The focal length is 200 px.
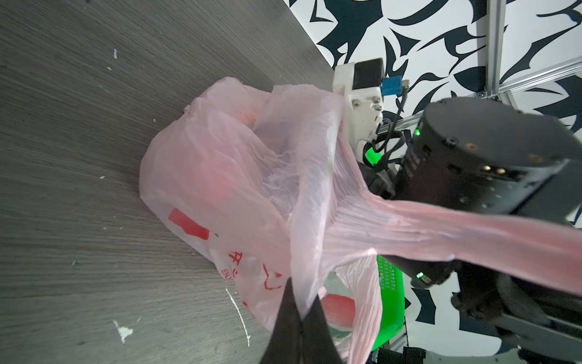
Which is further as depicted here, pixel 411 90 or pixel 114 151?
pixel 411 90

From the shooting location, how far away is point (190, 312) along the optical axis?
215 millimetres

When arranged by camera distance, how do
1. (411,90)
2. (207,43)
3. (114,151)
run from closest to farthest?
(114,151) < (207,43) < (411,90)

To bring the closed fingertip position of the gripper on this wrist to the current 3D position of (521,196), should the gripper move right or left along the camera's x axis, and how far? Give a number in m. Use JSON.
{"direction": "right", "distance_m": 0.107}

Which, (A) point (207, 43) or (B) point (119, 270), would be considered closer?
(B) point (119, 270)

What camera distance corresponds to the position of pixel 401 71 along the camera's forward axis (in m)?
0.72

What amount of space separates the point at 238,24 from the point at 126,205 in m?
0.32

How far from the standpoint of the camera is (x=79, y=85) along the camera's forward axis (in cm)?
18.1

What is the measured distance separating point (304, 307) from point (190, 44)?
0.33 meters

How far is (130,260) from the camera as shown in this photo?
18.6cm

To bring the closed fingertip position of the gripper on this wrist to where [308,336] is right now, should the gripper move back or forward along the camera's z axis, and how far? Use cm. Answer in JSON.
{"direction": "back", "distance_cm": 3.0}

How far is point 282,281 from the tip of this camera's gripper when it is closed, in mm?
21

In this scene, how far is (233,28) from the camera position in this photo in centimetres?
34.4

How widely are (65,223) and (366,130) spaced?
26.0cm

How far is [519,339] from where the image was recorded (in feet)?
0.41

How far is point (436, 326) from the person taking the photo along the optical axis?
70.1 cm

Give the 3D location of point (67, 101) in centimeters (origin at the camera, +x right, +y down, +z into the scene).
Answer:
(-19.7, -5.7, 17.3)

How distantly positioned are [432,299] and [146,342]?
0.85 metres

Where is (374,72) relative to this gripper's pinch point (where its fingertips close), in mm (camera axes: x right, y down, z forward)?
(70, -137, 90)

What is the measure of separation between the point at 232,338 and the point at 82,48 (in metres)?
0.32

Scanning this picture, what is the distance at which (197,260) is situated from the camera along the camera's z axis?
9.09 inches

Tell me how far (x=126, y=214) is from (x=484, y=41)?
36.51 inches

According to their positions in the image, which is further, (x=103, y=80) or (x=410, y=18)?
(x=410, y=18)

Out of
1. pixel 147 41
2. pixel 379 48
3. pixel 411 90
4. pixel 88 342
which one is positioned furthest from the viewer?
pixel 411 90

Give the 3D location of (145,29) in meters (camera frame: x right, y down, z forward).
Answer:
(-0.175, -0.154, 0.233)

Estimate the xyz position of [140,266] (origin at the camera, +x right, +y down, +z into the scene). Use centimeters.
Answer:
(-14.8, 8.1, 19.1)

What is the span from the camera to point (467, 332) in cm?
66.1
